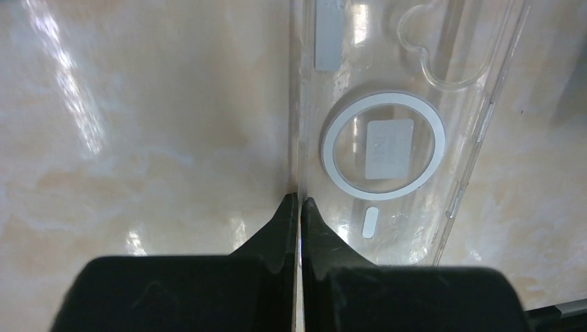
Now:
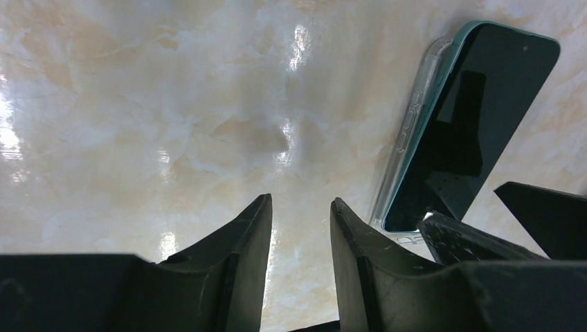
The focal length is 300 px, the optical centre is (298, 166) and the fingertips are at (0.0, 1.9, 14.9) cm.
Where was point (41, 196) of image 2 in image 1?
out of view
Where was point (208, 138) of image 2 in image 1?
[32, 195]
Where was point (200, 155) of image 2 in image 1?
[33, 213]
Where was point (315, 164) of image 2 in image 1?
[196, 206]
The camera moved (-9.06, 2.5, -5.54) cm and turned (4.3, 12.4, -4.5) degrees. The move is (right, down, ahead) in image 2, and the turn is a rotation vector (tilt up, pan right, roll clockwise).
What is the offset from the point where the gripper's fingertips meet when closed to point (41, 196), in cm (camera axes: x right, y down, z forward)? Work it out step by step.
Match in image 1: out of view, so can't triangulate
Depth ~ 13.6 cm
Right of the camera ~ -11.8 cm
Down from the camera ~ 1.4 cm
From the fingertips = (right, down, depth) - fingertips = (-11.8, 1.4, 13.6) - (0.0, 1.9, 14.9) = (-11.8, -0.5, -1.3) cm
Between the fingers? no
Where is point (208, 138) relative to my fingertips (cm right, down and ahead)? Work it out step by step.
Match in image 1: (32, 195)
Lens distortion: small
Corrected for the turn = (32, 195) rotated by (-4.3, -12.4, 4.5) degrees = (-121, 199)
Shift in x = -121 - 208 = -329 px
Pixels from centre = -121 - 298 = -419 px
Depth = (focal length * move right - pixels from centre * move ahead) / shift = (300 * (-9.06) - (-419) * (-5.54)) / (-329) = (-2718 - 2321.26) / (-329) = -5039.26 / (-329) = 15.3 cm
Right of the camera = (x - centre x) * depth / focal length = (208 - 298) * 15.3 / 300 = -4.6 cm
Down from the camera = (y - centre y) * depth / focal length = (138 - 166) * 15.3 / 300 = -1.4 cm
From the fingertips = (right, down, depth) - fingertips = (-4.6, -1.4, 15.3) - (0.0, 1.9, 14.9) = (-4.6, -3.3, 0.4) cm
Between the fingers? no
